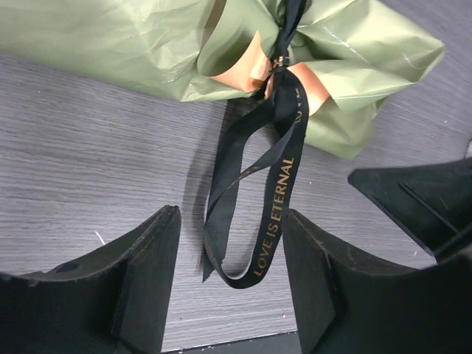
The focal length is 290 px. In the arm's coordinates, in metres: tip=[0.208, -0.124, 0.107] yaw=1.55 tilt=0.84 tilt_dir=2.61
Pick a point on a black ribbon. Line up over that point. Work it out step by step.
Black ribbon: pixel (284, 110)
Going straight down, the gripper lands at: (174, 183)
Gap right in the picture ≈ 0.062 m
Gap up in the picture ≈ 0.056 m
Picture right, in the arm's axes = (cos(yaw), sin(yaw)) = (cos(1.55), sin(1.55)) = (0.021, 1.000)
Picture up, in the arm's axes = (-sin(yaw), cos(yaw)) = (-1.000, 0.021)
Move = gap right × picture right + gap up × picture up = 0.062 × (0.021, 1.000) + 0.056 × (-1.000, 0.021) = (-0.055, 0.063) m
New position = tip + move = (0.208, -0.124) + (-0.055, 0.063) = (0.153, -0.061) m
Distance to move = √((-0.055)² + 0.063²) = 0.084 m
Lined up before the move (within 0.02 m)? 0.084 ≥ 0.02, so no
